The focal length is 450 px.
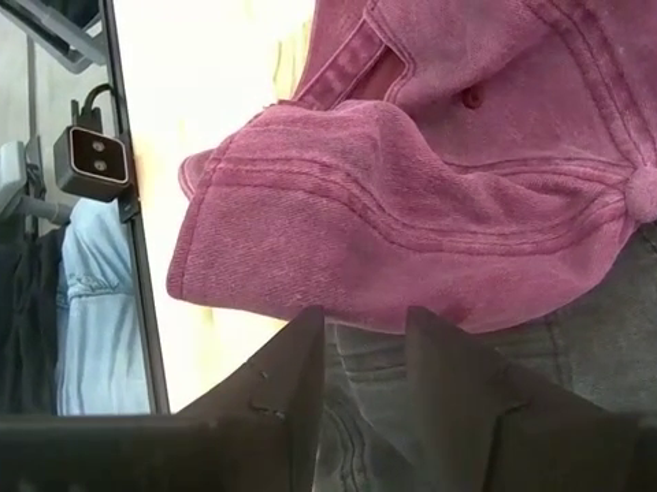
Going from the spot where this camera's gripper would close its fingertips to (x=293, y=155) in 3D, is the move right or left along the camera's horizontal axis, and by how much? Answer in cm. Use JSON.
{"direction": "left", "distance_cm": 2.0}

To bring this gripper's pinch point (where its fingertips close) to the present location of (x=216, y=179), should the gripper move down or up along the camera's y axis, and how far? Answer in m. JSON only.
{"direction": "up", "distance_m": 0.037}

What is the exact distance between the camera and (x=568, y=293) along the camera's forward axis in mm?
131

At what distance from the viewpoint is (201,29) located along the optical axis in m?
0.35

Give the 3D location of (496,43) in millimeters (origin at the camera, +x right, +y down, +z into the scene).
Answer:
(58, -70, 154)

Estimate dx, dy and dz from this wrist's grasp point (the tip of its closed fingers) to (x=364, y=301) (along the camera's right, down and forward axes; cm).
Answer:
(0.0, -0.4, 1.3)

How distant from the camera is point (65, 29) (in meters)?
1.18

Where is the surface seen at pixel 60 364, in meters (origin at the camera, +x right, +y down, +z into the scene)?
(-0.390, 0.173, 0.640)

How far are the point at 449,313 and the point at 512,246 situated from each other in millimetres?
35

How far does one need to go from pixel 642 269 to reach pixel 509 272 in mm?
46

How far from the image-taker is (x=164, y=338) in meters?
0.32

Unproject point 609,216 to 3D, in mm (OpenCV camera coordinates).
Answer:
(86, -9, 136)

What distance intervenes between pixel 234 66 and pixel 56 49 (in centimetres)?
126.1

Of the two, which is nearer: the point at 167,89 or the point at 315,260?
the point at 315,260

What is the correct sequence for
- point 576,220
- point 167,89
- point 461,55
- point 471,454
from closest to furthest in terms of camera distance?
point 471,454
point 576,220
point 461,55
point 167,89

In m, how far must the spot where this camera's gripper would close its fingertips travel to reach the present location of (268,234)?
0.04

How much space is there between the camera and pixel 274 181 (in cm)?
12.1

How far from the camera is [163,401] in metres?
0.31

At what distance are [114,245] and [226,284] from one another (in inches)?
25.51

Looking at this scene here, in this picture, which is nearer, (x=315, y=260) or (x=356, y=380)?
(x=315, y=260)

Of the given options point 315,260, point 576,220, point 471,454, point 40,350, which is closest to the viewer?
point 471,454

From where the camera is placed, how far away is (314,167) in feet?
0.40

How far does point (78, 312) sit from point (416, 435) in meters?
0.61

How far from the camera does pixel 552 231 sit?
0.14 metres

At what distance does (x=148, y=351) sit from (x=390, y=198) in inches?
10.17

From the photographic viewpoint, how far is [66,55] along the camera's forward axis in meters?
1.29
